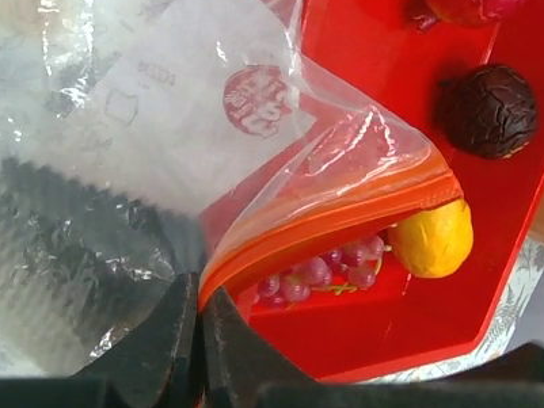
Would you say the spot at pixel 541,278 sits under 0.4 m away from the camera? no
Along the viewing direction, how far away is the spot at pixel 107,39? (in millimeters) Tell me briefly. The z-distance from the camera to the spot at pixel 107,39 is 260 mm.
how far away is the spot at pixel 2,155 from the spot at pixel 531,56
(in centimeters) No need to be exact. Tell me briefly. The distance from the spot at pixel 531,56 to the spot at pixel 2,155 is 39 cm.
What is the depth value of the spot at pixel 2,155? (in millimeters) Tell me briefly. The spot at pixel 2,155 is at a depth of 244 mm.
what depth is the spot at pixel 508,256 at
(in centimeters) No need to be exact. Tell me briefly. From the viewpoint of this photo, the spot at pixel 508,256 is 45 cm away.
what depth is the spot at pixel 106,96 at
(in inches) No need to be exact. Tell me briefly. The spot at pixel 106,96 has a depth from the camera of 10 in.
